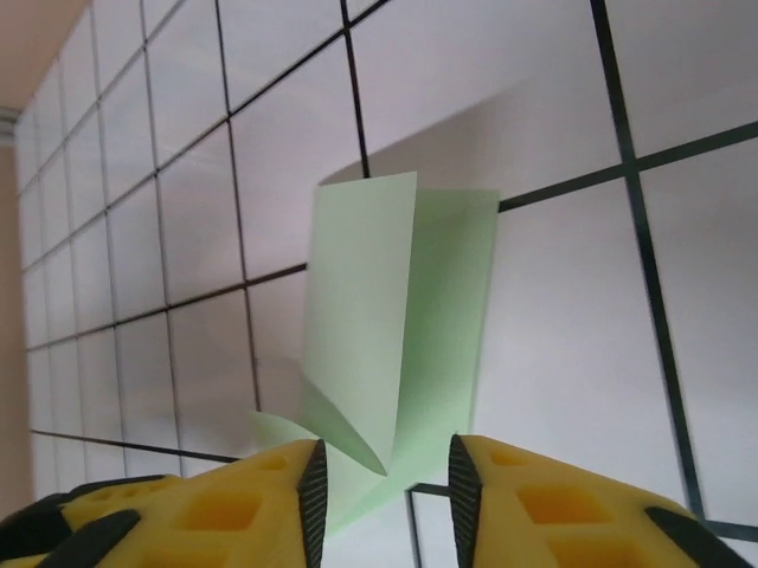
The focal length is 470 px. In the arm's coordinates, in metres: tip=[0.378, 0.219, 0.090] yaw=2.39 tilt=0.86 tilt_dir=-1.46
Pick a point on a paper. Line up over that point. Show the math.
Paper: pixel (396, 309)
Going straight down, the gripper lands at: (549, 401)
Offset right in the picture ≈ -0.062 m
Offset up in the picture ≈ 0.031 m
Picture right, in the arm's axes = (cos(yaw), sin(yaw)) = (cos(2.39), sin(2.39)) = (-0.731, 0.683)
Picture up, in the arm's axes = (-sin(yaw), cos(yaw)) = (-0.683, -0.731)
Move = offset right · picture right + offset up · picture up = -0.062 · (-0.731, 0.683) + 0.031 · (-0.683, -0.731) = (0.024, -0.065) m
Target = tip + move = (0.378, 0.219) + (0.024, -0.065) = (0.402, 0.154) m
Length of the move = √(0.024² + (-0.065)²) = 0.069 m
Lined up already (within 0.02 m)? 0.069 ≥ 0.02, so no
